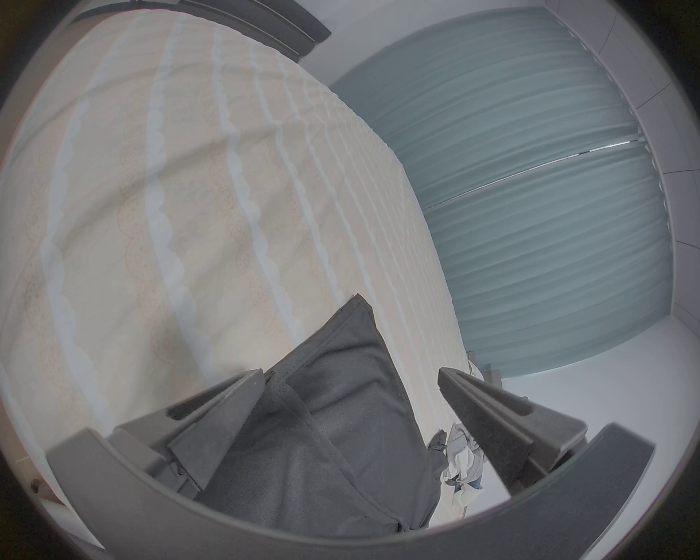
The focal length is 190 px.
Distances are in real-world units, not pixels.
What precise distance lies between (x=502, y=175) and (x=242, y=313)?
171.9 centimetres

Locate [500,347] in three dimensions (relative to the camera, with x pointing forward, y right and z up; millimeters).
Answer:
(1390, 1372, -609)

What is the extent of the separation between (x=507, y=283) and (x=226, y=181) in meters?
1.75

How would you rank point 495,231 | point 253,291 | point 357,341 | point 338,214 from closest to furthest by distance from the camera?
point 253,291
point 357,341
point 338,214
point 495,231

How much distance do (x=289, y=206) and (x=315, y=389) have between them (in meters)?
0.19

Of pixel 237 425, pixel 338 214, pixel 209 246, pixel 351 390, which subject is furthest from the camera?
pixel 338 214

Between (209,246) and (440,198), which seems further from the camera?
(440,198)

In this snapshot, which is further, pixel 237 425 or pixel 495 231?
pixel 495 231

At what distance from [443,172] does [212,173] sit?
1.60 m

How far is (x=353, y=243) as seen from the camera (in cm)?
29.3

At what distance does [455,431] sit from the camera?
1.609 ft

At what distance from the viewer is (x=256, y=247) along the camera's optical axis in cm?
15.5

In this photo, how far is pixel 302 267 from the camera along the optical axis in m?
0.20

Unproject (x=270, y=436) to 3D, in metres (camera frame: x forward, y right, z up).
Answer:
(0.108, -0.058, -0.114)

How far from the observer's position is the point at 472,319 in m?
1.46

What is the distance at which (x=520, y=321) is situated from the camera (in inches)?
48.91

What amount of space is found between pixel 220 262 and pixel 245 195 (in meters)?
0.07

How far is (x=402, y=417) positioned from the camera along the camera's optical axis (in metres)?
0.26

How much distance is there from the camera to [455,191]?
4.135 ft

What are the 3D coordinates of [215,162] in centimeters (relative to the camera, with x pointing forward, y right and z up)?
(13.2, -12.1, 10.7)

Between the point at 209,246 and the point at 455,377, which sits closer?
the point at 455,377

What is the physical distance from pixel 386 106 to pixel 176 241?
1.96m

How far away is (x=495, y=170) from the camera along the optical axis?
1.07 metres
